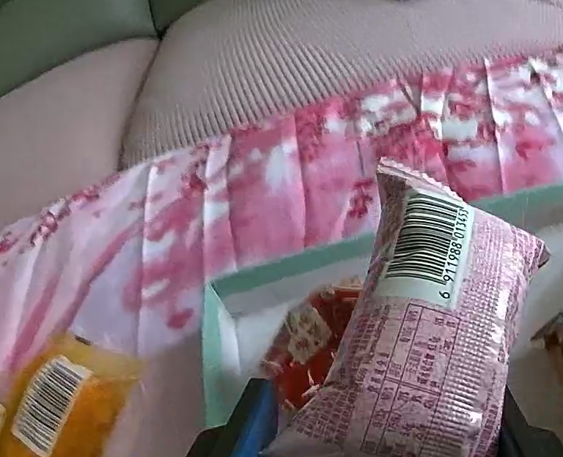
> Tell me the distance from the viewpoint to the shallow mint-rimmed white tray at pixel <295, 265>. Use cm. Round it.
22 cm
> Is the separation between the spot at <19, 88> and the camera under 60 cm? Return a boolean.
false
> Work out whether the pink barcoded foil snack pack at pixel <421, 348> or the pink cartoon-print cloth at pixel <243, 180> is the more distant one.
the pink cartoon-print cloth
> How far is it from the shallow mint-rimmed white tray at pixel <295, 265> over to the pink barcoded foil snack pack at pixel <421, 348>? Use cm. Round it.
13 cm
> Tell me whether the spot at <190, 398> is closer to the camera than the spot at <440, 433>. Return a boolean.
false
> Report the point-to-point distance between the pink cartoon-print cloth at pixel <243, 180> and the spot at <72, 41>. Use cm. Round it.
75 cm
> How much distance separates the camera from the spot at <363, 98>? Use cm. Round it.
36 cm
> What's the front-to-back distance from the spot at <447, 362> to the spot at <241, 51>, relative to the camera? Use cm. Round it.
41 cm
